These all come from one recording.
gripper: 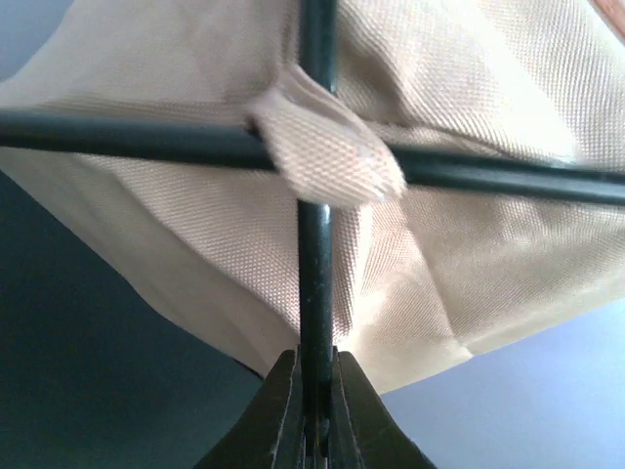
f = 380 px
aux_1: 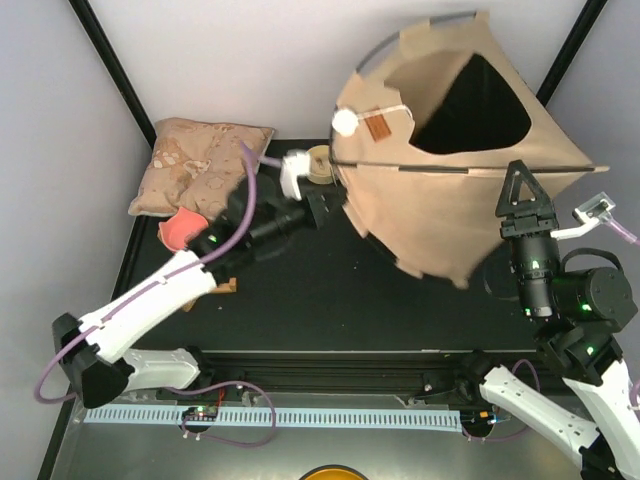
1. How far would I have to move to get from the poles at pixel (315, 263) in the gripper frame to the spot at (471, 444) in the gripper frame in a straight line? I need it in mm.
About 736 millimetres
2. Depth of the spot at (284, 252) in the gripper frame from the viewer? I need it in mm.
About 97 millimetres
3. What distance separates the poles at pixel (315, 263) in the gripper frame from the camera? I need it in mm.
About 81 millimetres
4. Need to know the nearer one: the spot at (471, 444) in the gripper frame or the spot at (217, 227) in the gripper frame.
The spot at (217, 227) in the gripper frame
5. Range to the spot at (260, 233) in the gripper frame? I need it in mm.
About 98 millimetres
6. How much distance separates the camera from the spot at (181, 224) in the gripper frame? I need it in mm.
About 101 millimetres
